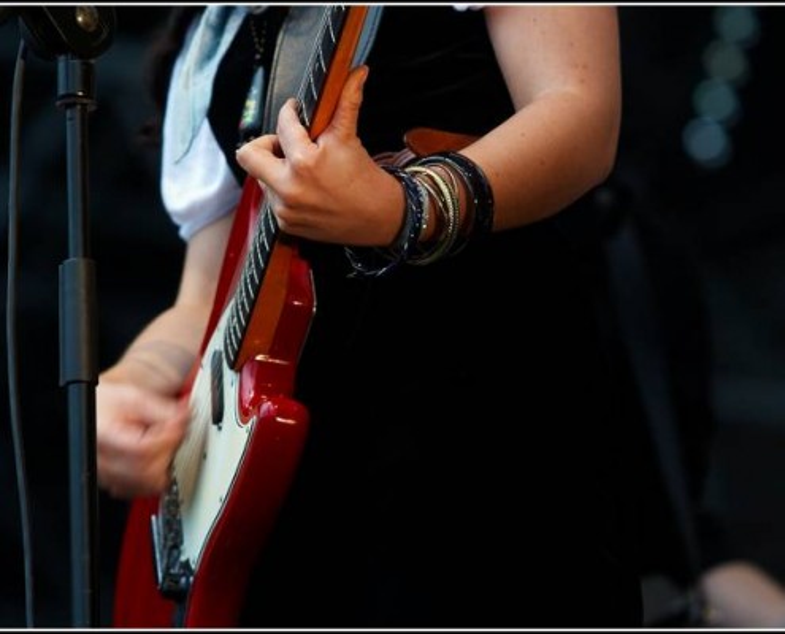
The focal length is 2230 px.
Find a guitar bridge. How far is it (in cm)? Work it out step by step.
Pixel: (170, 549)
Opposite edges: (172, 484), (175, 599)
Size in pixels = √((175 − 172)² + (599 − 484)²) = 115 px
Actual size ≈ 9.4 cm
Distance = focal length × actual size ÷ size in pixels = 2230 × 9.4 ÷ 115 = 182.3 cm
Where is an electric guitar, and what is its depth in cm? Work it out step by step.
Pixel: (237, 400)
Opposite edges: (175, 623), (346, 10)
Size in pixels = √((346 − 175)² + (623 − 10)²) = 636 px
Actual size ≈ 47.8 cm
Distance = focal length × actual size ÷ size in pixels = 2230 × 47.8 ÷ 636 = 167.6 cm
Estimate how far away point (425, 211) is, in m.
1.509
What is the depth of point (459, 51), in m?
1.670
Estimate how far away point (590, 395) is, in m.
1.650
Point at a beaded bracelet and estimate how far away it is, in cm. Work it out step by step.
Pixel: (403, 236)
Opposite edges: (370, 276), (417, 184)
Size in pixels = √((417 − 370)² + (276 − 184)²) = 103 px
Actual size ≈ 7.0 cm
Distance = focal length × actual size ÷ size in pixels = 2230 × 7.0 ÷ 103 = 151.6 cm
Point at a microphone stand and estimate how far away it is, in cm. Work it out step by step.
Pixel: (75, 273)
Opposite edges: (70, 7), (84, 625)
Size in pixels = √((84 − 70)² + (625 − 7)²) = 618 px
Actual size ≈ 43.5 cm
Distance = focal length × actual size ÷ size in pixels = 2230 × 43.5 ÷ 618 = 157.0 cm
